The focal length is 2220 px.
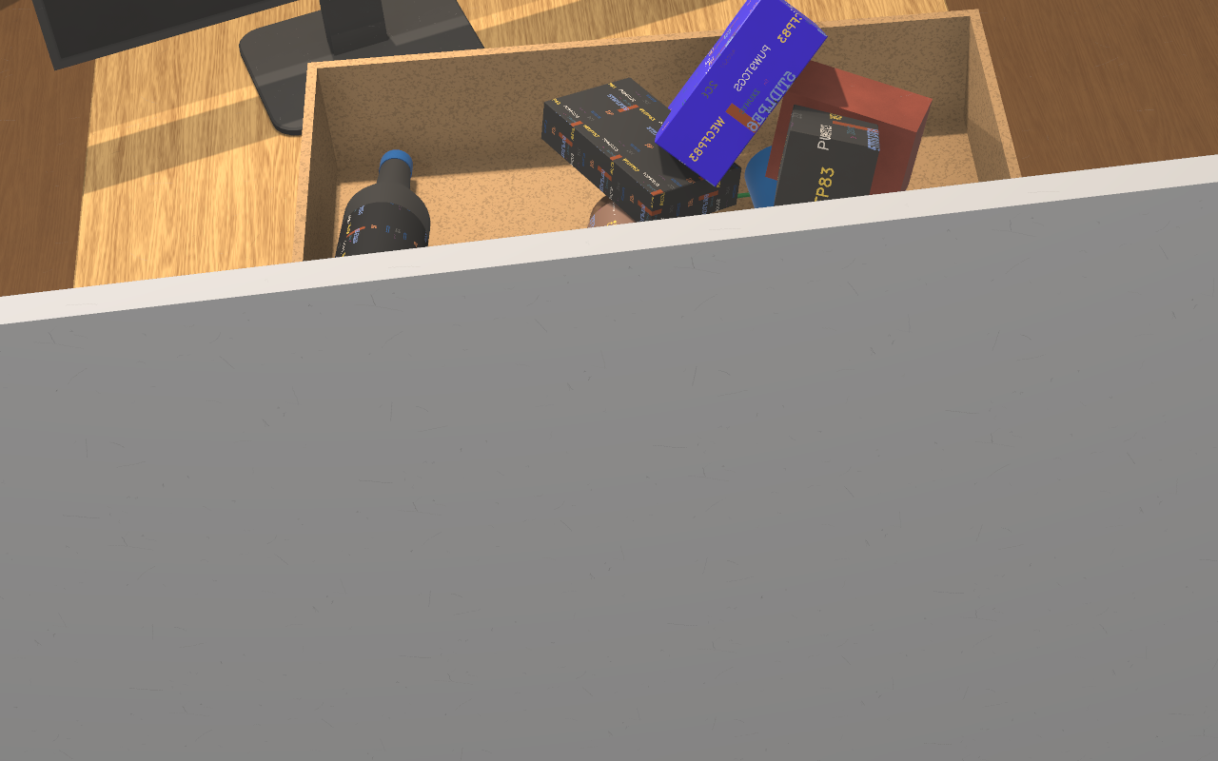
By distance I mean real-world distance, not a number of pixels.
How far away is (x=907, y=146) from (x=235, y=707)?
0.772m

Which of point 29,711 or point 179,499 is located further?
point 29,711

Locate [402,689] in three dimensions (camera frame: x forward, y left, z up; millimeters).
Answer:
(1344, 125, -187)

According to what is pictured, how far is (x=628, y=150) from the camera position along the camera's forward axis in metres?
1.848

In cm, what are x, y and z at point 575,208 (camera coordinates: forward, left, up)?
(200.4, 3.0, 15.5)

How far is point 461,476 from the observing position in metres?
1.209

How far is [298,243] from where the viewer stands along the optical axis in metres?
1.825

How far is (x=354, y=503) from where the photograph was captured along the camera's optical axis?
1216 mm

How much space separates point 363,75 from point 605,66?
21.7 cm

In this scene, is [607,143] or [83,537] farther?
[607,143]

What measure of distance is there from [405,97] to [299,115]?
0.491 feet

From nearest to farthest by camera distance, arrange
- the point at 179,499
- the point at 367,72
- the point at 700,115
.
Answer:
the point at 179,499 → the point at 700,115 → the point at 367,72

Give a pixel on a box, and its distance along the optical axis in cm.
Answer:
(630, 153), 184.4 cm

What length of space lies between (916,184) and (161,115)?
72.7cm

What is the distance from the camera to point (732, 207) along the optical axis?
1991mm

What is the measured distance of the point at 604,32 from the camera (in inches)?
85.88

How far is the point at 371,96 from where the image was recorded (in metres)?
2.007

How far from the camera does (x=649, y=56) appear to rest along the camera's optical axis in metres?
1.987
